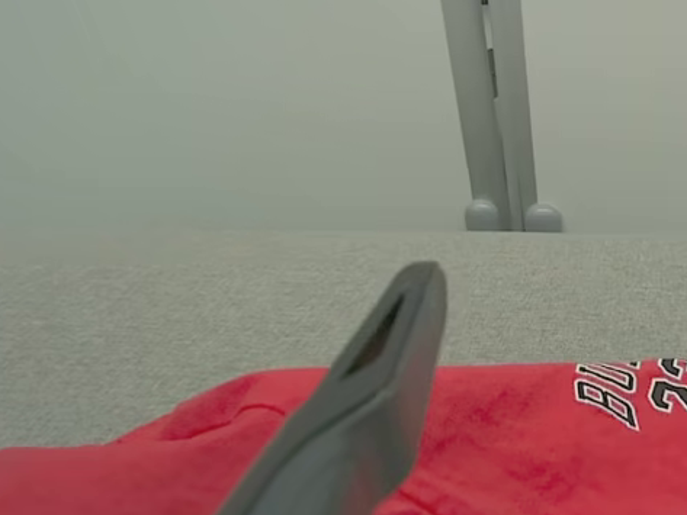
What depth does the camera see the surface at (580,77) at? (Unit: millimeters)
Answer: Depth: 660 mm.
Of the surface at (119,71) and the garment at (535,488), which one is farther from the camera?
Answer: The surface at (119,71) is further.
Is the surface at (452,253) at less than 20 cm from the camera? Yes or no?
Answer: no
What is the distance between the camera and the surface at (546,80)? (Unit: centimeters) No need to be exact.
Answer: Somewhere near 68 cm.
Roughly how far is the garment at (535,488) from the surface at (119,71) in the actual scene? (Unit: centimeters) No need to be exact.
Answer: It comes to 77 cm.
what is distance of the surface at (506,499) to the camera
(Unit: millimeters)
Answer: 228 mm or so.
